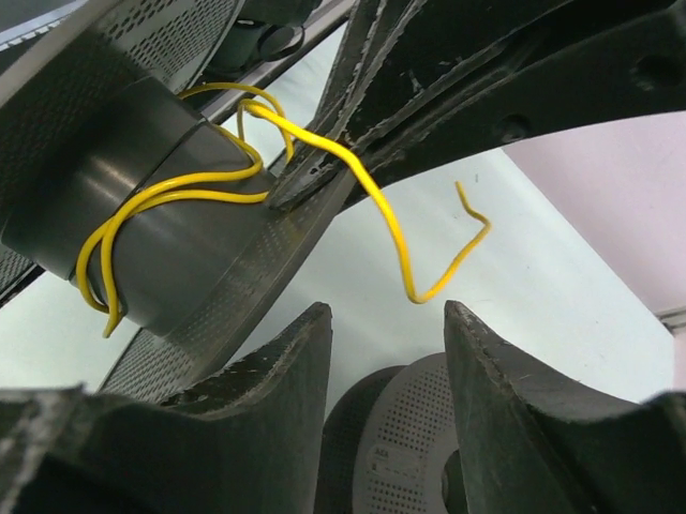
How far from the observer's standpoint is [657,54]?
0.07m

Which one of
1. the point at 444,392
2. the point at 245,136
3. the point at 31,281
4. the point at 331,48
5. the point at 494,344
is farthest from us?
the point at 331,48

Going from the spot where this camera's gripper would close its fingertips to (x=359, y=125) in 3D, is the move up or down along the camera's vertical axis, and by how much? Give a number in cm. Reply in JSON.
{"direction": "up", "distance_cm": 5.1}

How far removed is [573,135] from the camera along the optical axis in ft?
2.08

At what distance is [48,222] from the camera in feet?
0.49

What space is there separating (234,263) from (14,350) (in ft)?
0.67

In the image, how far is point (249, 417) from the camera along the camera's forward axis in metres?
0.06

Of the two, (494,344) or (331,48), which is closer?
(494,344)

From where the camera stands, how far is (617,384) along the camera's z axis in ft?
1.91

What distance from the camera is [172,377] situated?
0.12 metres

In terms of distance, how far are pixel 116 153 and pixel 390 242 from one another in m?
0.34

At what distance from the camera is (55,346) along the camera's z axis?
0.29 m

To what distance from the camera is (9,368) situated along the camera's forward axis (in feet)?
0.92

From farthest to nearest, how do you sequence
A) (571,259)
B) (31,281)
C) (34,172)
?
(571,259) → (31,281) → (34,172)

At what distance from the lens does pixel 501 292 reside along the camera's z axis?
52.3 centimetres

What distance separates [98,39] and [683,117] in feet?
2.20

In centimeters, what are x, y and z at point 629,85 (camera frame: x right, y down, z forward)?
(5.2, -3.1, 7.8)

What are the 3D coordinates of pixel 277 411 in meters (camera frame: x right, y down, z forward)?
(-0.011, 0.025, 0.077)

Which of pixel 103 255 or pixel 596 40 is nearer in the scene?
pixel 596 40

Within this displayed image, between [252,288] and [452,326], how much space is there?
54 mm

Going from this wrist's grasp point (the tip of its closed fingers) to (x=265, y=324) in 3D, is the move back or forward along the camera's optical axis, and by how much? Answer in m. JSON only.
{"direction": "forward", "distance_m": 0.217}

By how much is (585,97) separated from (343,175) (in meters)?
0.06

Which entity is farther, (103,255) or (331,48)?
(331,48)

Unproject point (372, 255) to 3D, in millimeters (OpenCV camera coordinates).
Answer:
(29, -2, 445)

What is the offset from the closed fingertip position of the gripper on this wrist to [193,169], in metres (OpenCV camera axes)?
(-0.063, -0.046, 0.008)

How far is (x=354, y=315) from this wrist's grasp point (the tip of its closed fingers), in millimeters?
264

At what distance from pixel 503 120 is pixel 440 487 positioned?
290 mm
